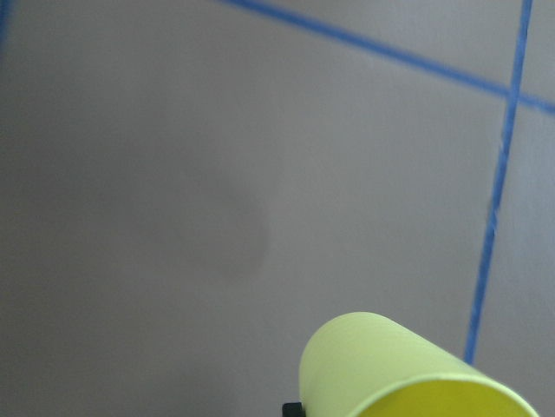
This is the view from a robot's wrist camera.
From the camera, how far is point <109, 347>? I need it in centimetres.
Point <109, 347> sits about 28.8 centimetres away.
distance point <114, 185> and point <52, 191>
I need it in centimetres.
Estimated: 4.2 centimetres.
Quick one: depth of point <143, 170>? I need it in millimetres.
Close to 298 millimetres.
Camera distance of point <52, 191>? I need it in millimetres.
I'd estimate 286 millimetres.
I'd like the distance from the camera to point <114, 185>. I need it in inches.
Looks like 11.6 inches.
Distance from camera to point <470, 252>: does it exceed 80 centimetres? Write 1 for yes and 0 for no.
0
